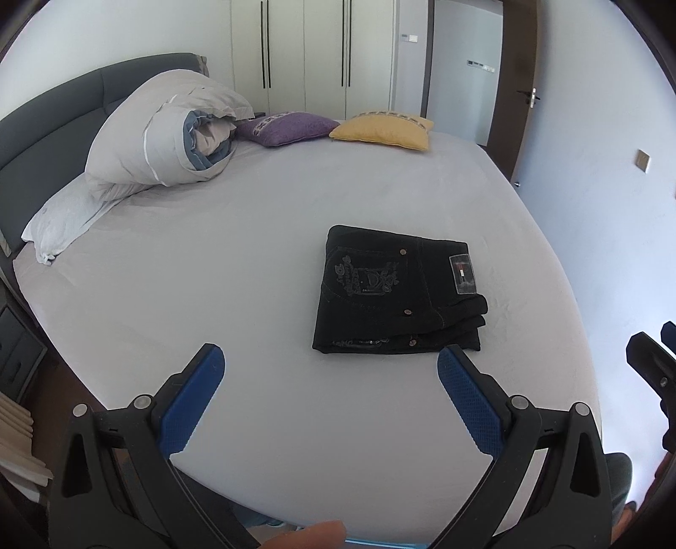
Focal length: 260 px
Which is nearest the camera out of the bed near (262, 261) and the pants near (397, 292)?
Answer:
the pants
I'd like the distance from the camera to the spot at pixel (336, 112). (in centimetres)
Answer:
243.9 centimetres
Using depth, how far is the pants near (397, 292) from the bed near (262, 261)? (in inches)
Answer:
10.6 inches
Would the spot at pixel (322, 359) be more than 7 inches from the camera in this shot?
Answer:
yes
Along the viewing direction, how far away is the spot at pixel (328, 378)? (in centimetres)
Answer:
34.1 centimetres
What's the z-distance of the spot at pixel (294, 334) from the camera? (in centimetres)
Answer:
39.3 centimetres
